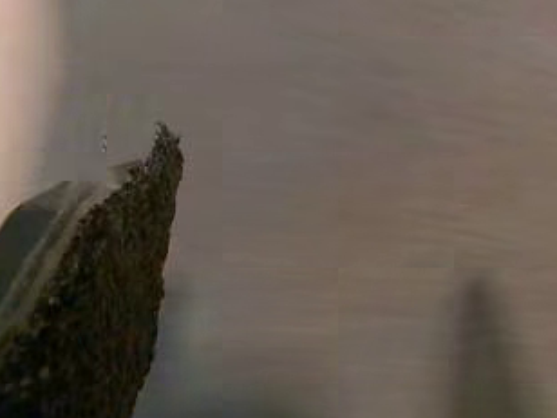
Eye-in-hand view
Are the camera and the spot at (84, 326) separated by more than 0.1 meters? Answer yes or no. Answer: No.
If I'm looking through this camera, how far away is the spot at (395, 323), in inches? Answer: 7.5
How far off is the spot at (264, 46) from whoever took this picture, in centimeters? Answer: 22.4
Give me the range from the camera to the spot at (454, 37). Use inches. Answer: 8.5
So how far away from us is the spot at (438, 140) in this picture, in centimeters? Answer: 20.3
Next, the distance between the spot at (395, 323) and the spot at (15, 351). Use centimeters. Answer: 13.5
